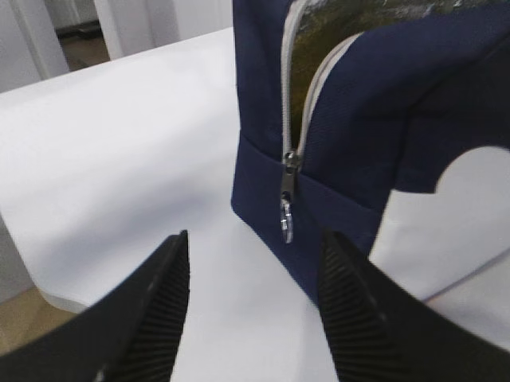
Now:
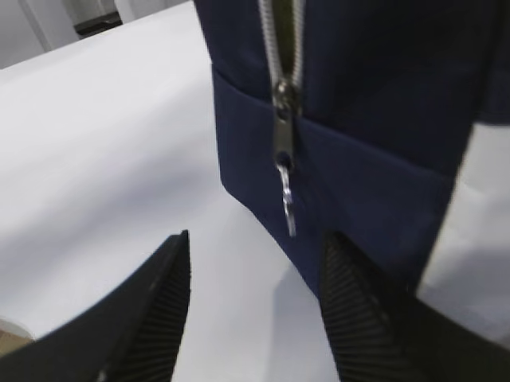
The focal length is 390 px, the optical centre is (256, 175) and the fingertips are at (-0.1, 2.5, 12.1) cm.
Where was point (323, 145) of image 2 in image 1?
[309, 190]
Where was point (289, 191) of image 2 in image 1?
[289, 215]
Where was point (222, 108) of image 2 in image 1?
[244, 159]
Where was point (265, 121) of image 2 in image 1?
[276, 172]
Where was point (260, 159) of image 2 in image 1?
[268, 195]
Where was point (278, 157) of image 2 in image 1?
[283, 195]
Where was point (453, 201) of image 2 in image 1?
[381, 226]
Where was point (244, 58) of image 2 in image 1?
[267, 134]
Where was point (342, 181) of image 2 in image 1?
[319, 211]
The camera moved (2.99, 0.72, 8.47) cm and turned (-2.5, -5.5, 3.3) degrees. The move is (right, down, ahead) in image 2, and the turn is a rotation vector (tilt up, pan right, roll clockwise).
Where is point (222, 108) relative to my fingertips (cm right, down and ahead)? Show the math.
Same point in image 1: (244, 159)
Lens distortion: small
Without the rotation = (244, 159) rotated by (2.5, 5.5, -3.3) degrees = (280, 142)
Disparity in x = 280 - 222 = 58 px
Pixels from centre = 280 - 256 = 24 px
Depth = (focal length * move right - pixels from centre * move ahead) / disparity = (390 * 2.99 - 24 * 8.47) / 58 = (1166.1 - 203.28) / 58 = 962.82 / 58 = 16.6 cm
Right of the camera = (x - centre x) * depth / focal length = (222 - 256) * 16.6 / 390 = -1.4 cm
Down from the camera = (y - centre y) * depth / focal length = (108 - 175) * 16.6 / 390 = -2.9 cm
Offset = (right, down, depth) - fingertips = (-1.4, -2.9, 16.6) - (-0.1, 2.5, 12.1) = (-1.3, -5.4, 4.5) cm
Between the fingers? no
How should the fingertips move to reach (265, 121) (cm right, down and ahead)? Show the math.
Same point in image 1: (276, 172)
Lens distortion: small
Without the rotation = (276, 172) rotated by (2.5, 5.5, -3.3) degrees = (313, 153)
Disparity in x = 313 - 265 = 48 px
Pixels from centre = 313 - 256 = 57 px
Depth = (focal length * move right - pixels from centre * move ahead) / disparity = (390 * 2.99 - 57 * 8.47) / 48 = (1166.1 - 482.79) / 48 = 683.31 / 48 = 14.2 cm
Right of the camera = (x - centre x) * depth / focal length = (265 - 256) * 14.2 / 390 = 0.3 cm
Down from the camera = (y - centre y) * depth / focal length = (121 - 175) * 14.2 / 390 = -2.0 cm
Offset = (right, down, depth) - fingertips = (0.3, -2.0, 14.2) - (-0.1, 2.5, 12.1) = (0.4, -4.5, 2.1) cm
Between the fingers? no
